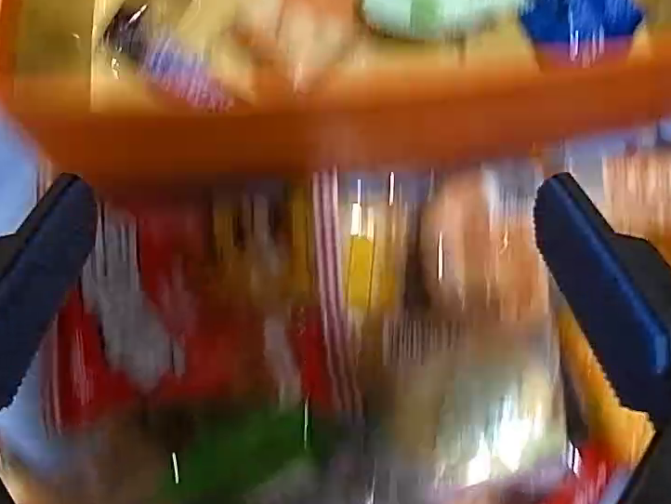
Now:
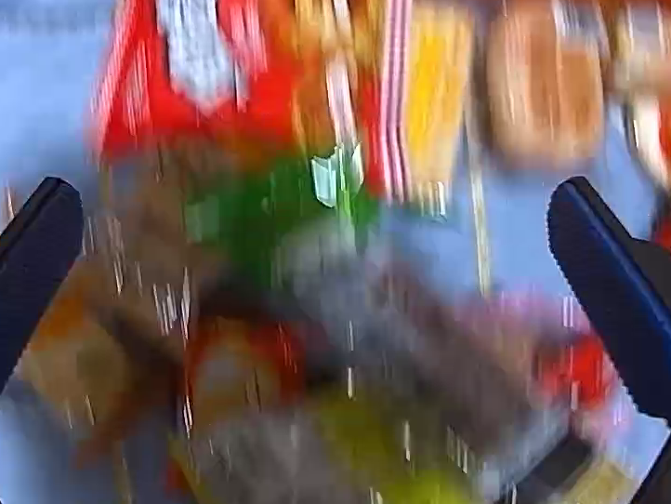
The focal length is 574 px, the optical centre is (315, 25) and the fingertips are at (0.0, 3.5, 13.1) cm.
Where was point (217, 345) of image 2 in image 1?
out of view
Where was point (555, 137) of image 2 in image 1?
[497, 318]
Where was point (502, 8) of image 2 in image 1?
[432, 193]
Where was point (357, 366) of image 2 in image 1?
out of view
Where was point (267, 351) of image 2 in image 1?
out of view
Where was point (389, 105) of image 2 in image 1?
[327, 334]
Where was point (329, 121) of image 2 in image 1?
[269, 372]
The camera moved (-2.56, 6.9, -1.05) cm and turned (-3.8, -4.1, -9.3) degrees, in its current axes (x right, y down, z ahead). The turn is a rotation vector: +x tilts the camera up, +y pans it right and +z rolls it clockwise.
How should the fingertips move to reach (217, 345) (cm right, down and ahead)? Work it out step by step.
Match in image 1: out of view, so can't triangulate
Depth by eye ≈ 17.0 cm
Right of the camera ≈ -3.3 cm
Down from the camera ≈ 10.8 cm
Offset = (right, down, depth) - fingertips = (-3.3, 10.8, 17.0) - (0.0, 3.5, 13.1) = (-3.3, 7.3, 3.9) cm
If I closed now, would that point be between the fingertips? no
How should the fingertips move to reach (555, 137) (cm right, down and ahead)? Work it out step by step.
Match in image 1: (497, 318)
Lens distortion: too large to triangulate
Depth by eye ≈ 21.2 cm
Right of the camera ≈ 9.6 cm
Down from the camera ≈ 4.4 cm
Offset = (right, down, depth) - fingertips = (9.6, 4.4, 21.2) - (0.0, 3.5, 13.1) = (9.6, 0.9, 8.1) cm
If I closed now, would that point be between the fingertips? no
